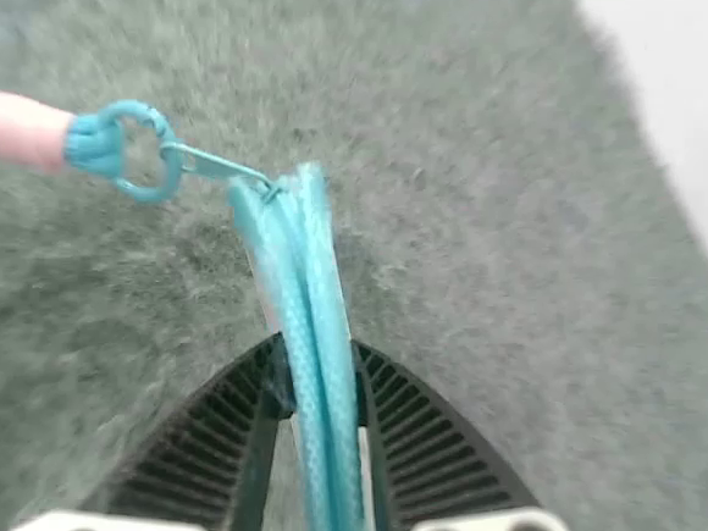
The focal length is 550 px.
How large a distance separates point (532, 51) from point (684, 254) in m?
0.178

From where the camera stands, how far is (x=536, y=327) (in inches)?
12.70

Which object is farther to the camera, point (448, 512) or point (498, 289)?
point (498, 289)

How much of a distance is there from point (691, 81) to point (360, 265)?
273mm

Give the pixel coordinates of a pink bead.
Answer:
[9,131]

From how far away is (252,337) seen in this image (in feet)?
0.835

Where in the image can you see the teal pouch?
(308, 277)

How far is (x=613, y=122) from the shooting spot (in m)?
0.382

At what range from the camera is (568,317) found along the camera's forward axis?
33.4cm

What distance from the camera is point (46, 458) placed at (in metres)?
0.215

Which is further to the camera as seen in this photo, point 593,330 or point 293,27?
point 593,330

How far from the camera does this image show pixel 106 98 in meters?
0.249

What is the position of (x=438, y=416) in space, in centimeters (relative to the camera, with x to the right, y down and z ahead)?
(1.6, 2.8, 10.3)

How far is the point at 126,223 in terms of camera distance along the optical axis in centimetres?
24.2

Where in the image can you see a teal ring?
(127,149)

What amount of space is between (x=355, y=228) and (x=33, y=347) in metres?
0.153

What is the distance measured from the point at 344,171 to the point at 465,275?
0.090m

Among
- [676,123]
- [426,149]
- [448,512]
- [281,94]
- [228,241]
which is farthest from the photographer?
[676,123]

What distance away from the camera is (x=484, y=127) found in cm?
33.6

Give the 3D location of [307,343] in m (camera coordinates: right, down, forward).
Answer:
(-0.010, 0.017, 0.123)
